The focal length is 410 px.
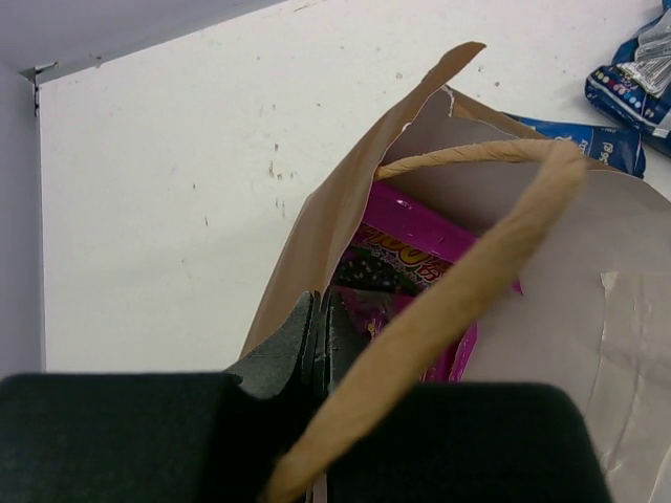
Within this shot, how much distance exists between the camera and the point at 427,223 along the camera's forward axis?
248mm

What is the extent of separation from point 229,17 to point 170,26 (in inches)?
3.40

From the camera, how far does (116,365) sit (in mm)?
440

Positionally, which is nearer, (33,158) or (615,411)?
(615,411)

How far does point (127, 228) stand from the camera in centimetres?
48.0

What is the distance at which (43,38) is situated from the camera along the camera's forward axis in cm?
54.3

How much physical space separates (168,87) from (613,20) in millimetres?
529

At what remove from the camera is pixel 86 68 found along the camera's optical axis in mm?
556

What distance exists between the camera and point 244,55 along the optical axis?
514 mm

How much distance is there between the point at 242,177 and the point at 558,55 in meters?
0.376

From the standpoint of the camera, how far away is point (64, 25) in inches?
20.99

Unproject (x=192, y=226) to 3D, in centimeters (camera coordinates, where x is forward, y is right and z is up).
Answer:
(46.5, -17.1, 3.2)

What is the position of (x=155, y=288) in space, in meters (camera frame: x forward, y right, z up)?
(0.454, -0.208, -0.038)

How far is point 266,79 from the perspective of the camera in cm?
49.9

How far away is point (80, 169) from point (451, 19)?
0.492 m

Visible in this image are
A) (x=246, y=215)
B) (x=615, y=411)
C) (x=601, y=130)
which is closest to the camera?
(x=615, y=411)

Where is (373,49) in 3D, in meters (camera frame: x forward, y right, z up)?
(0.485, 0.038, 0.245)

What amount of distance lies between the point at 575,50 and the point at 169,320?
532mm

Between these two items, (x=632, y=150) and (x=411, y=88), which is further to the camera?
(x=411, y=88)

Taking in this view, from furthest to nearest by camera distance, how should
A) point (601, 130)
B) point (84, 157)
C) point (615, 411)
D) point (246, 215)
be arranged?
point (84, 157), point (246, 215), point (601, 130), point (615, 411)

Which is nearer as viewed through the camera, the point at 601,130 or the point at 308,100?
the point at 601,130

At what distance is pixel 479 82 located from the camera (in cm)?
45.1

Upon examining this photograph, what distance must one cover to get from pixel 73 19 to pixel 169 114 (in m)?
0.188
